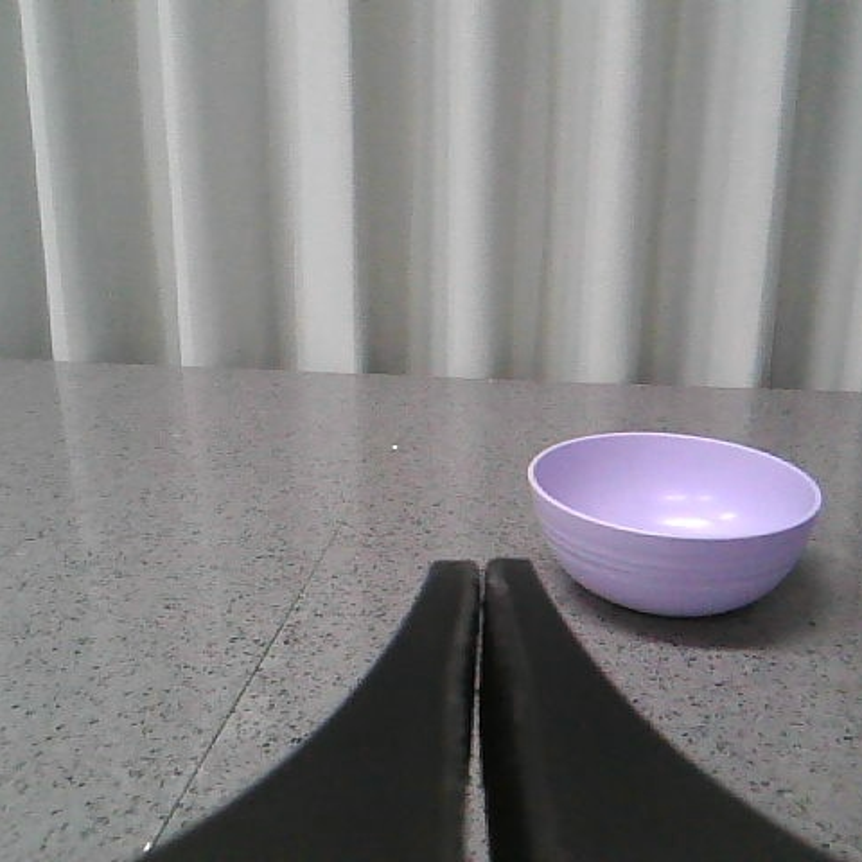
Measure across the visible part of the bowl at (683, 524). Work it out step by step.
Physical span ≈ 11.6 cm
Opposite edges: (541, 524), (812, 524)
Span in the image = 812 − 541 = 271 px
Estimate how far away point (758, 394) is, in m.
0.797
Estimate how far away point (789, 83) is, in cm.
73.5
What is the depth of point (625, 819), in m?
0.063
